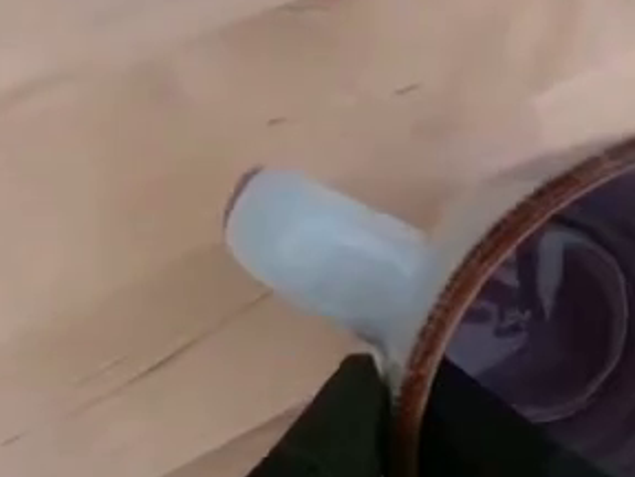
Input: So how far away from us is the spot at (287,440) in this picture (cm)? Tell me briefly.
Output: Estimated at 7.6 cm.
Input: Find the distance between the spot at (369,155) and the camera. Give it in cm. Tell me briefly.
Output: Around 17.9 cm.
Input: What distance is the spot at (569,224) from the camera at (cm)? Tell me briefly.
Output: About 15.9 cm.
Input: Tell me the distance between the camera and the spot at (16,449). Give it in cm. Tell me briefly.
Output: Somewhere near 16.6 cm.
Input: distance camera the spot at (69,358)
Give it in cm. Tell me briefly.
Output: Depth: 16.7 cm.
